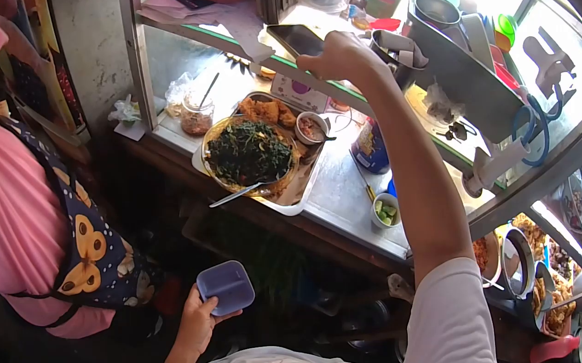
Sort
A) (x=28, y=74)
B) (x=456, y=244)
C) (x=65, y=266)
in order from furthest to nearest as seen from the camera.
(x=28, y=74)
(x=65, y=266)
(x=456, y=244)

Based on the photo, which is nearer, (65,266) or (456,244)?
(456,244)

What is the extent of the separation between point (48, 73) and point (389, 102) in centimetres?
68.3

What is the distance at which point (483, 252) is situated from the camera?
2.208 ft

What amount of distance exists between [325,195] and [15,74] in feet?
3.19

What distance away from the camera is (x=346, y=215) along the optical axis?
70.2 centimetres

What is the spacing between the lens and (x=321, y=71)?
1.071 feet

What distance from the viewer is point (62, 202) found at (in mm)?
313

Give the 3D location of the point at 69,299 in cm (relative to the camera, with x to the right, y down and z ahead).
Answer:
(-37.1, 21.4, 34.6)

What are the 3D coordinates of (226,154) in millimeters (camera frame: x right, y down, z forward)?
(-139, -58, 599)

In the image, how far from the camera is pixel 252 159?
0.62 meters

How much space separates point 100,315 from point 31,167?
0.35 m

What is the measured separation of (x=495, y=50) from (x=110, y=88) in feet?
3.29

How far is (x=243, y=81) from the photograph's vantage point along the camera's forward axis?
84.2 cm

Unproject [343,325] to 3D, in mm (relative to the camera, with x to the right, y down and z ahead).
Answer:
(257, 659, 1174)

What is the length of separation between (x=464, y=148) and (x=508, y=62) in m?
0.30

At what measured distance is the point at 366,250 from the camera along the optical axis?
26.92 inches

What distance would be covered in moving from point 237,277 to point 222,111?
45.3 centimetres

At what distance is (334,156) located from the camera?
783 mm

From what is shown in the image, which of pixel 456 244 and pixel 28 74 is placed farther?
pixel 28 74

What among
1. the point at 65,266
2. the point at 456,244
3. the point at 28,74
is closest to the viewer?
the point at 456,244

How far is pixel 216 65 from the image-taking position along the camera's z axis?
2.785ft
